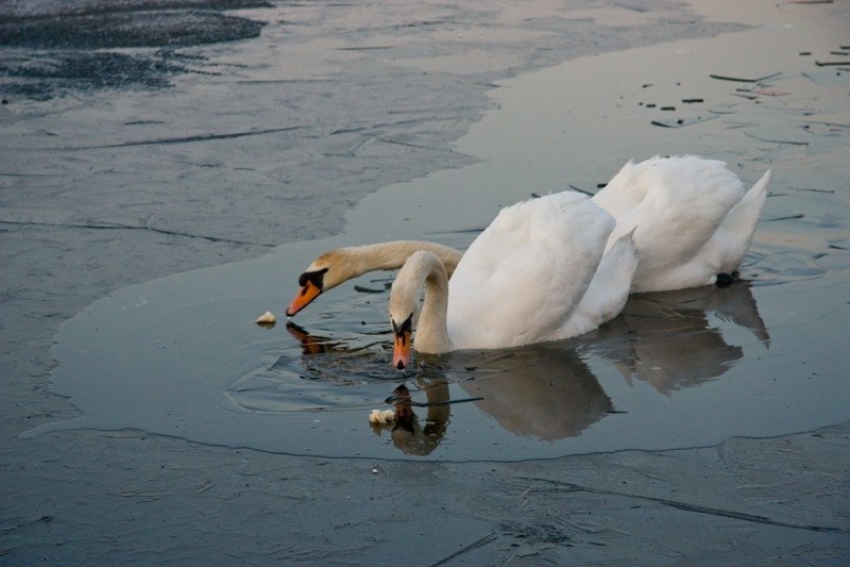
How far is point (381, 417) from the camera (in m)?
12.375
